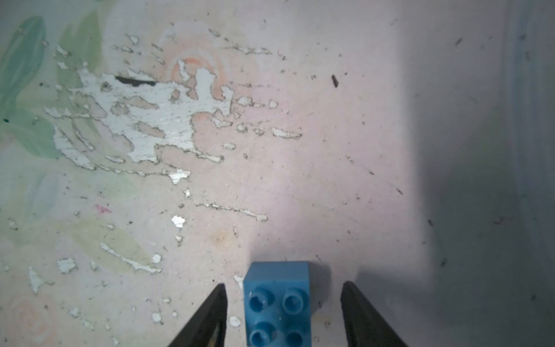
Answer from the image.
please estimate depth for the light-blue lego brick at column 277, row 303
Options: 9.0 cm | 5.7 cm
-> 9.0 cm
